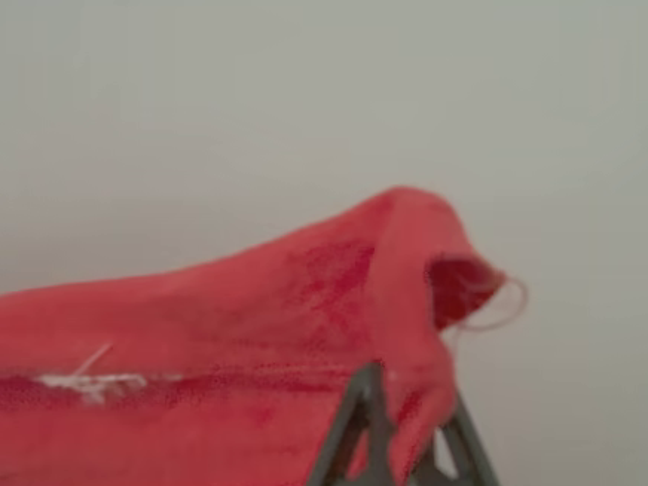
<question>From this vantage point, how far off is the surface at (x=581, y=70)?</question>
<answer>22.0 cm.</answer>
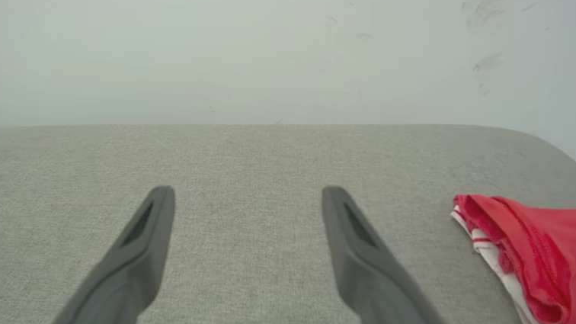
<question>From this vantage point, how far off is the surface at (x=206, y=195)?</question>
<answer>34.9 cm.</answer>
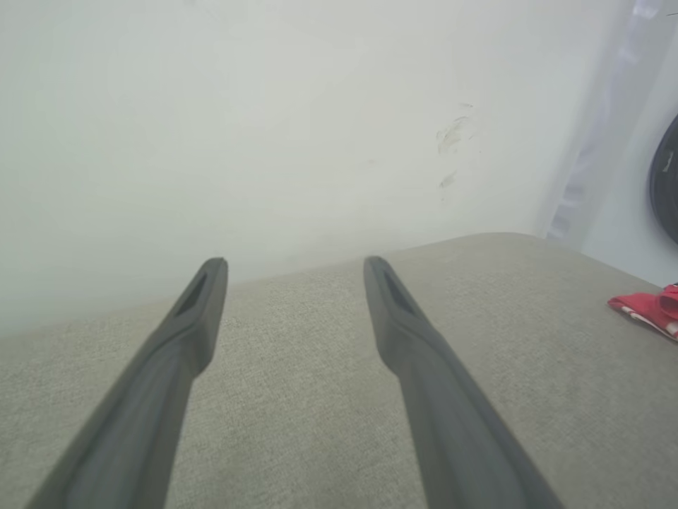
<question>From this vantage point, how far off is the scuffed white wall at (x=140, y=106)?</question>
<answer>38.1 cm.</answer>
